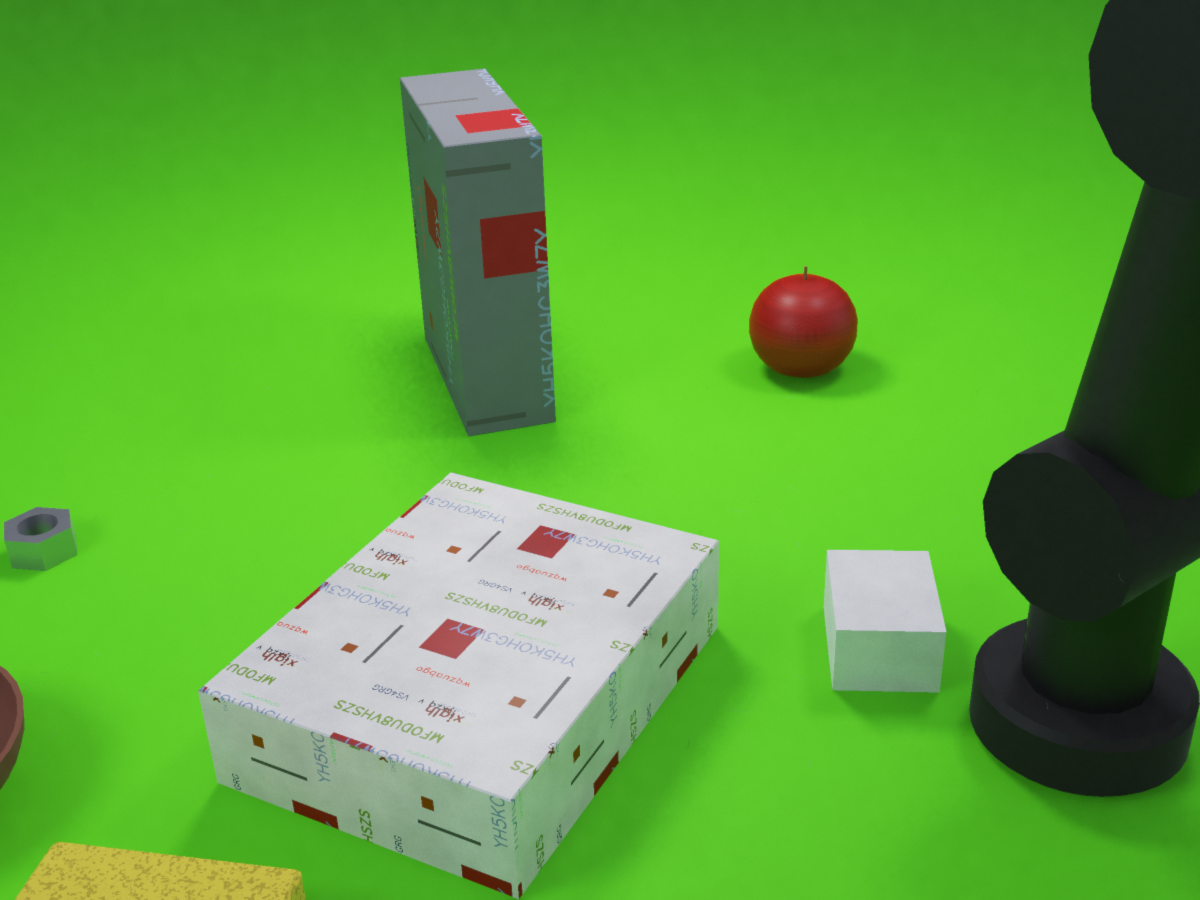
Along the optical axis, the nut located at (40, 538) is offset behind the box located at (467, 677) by 18.8 cm.
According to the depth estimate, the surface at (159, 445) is 101.5 cm from the camera.
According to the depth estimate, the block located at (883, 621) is 75.1 cm from the camera.
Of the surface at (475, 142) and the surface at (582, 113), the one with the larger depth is the surface at (582, 113).
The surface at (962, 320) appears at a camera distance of 115.3 cm.
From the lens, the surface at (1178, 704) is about 69.4 cm away.
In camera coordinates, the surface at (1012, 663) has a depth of 72.5 cm.
